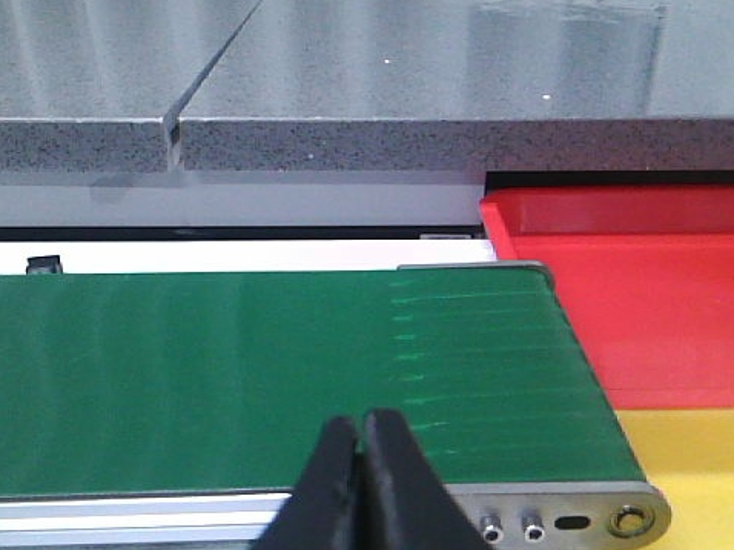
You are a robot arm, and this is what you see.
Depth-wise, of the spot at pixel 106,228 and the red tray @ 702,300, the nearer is the red tray @ 702,300.
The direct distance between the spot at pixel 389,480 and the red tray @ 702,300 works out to 446 mm.
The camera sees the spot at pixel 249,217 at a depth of 565 mm.
